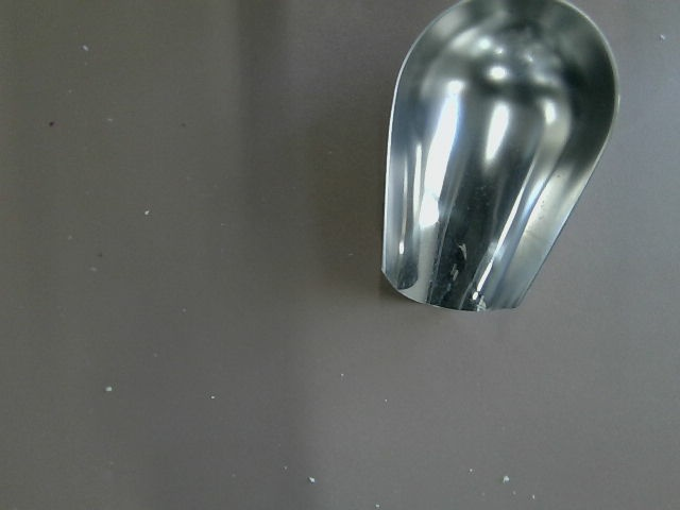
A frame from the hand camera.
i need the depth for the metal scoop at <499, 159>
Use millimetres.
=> 237mm
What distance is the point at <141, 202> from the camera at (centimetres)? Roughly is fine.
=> 26cm
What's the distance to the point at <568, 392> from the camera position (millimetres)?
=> 262mm
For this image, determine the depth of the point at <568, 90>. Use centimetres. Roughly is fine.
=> 23cm
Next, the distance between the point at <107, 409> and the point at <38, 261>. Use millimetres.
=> 87mm
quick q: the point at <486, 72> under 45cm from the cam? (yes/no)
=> yes
